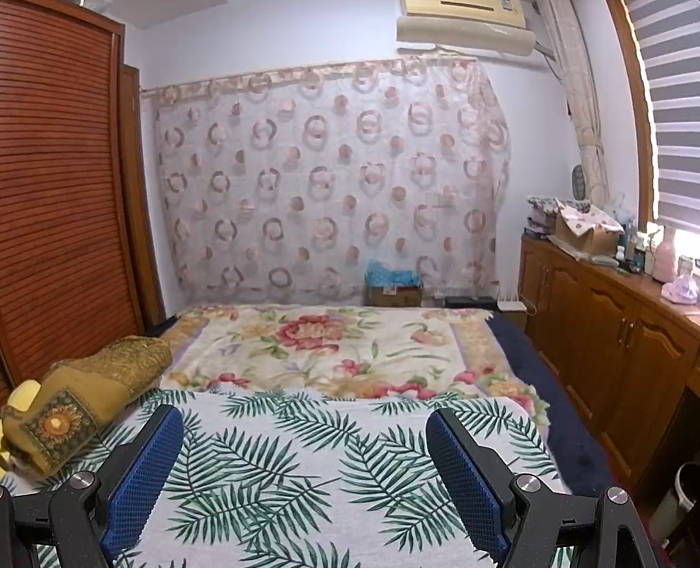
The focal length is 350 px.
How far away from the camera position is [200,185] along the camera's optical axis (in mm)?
2064

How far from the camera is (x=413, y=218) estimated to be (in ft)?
6.875

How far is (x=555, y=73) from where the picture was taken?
5.768 feet

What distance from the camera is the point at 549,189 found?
2002 mm

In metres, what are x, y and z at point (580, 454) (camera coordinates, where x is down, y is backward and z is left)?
(0.372, -0.607, -0.553)

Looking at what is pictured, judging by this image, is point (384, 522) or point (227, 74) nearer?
point (384, 522)

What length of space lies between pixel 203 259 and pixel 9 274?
158.6cm

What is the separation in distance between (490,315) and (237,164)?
169.0 cm

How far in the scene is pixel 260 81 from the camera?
187.6 centimetres

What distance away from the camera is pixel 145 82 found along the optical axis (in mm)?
1855

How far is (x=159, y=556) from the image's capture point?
20.5 centimetres

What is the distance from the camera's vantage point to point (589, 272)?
52.58 inches

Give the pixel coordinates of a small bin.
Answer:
(677,500)

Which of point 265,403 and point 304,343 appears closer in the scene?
point 265,403

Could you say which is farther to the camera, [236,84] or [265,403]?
[236,84]

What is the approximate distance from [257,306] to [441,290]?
1181 millimetres

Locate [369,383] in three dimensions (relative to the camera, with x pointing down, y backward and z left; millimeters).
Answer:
(282, -969, -59)

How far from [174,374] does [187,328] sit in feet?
1.145
